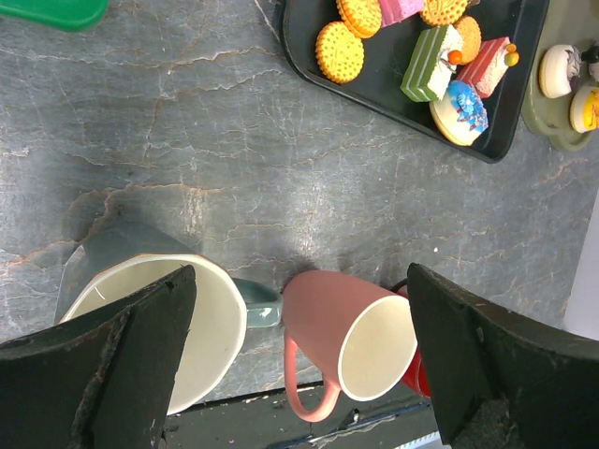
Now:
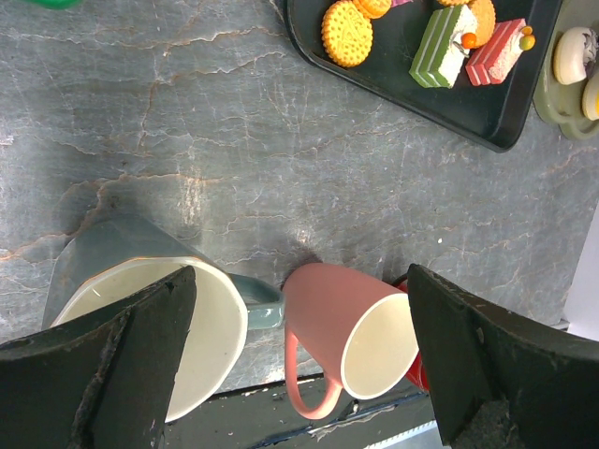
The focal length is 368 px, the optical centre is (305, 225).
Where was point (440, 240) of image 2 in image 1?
[436, 249]
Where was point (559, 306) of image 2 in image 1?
[558, 316]
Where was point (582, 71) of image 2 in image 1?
[567, 85]
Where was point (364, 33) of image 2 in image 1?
[356, 51]
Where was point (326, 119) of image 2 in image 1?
[321, 132]
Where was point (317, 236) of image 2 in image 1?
[315, 244]
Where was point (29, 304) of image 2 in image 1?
[38, 308]
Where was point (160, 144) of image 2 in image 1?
[164, 156]
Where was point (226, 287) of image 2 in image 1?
[225, 284]
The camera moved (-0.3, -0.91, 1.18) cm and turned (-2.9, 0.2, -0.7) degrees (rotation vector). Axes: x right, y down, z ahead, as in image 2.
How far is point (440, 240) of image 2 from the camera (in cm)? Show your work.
In image 1: (436, 249)
Lens distortion: small
Corrected for the turn = (436, 249) rotated by (2.9, -0.2, 0.7) degrees = (434, 232)
Disparity in y = 232 - 240 = -8 px, too small to triangulate
Depth by eye ≈ 44.2 cm
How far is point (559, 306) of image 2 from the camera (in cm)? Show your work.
In image 1: (558, 316)
Lens distortion: small
Corrected for the turn = (558, 316) rotated by (2.9, -0.2, 0.7) degrees = (552, 299)
Disparity in x = 552 - 559 = -7 px, too small to triangulate
Depth by eye ≈ 71.3 cm
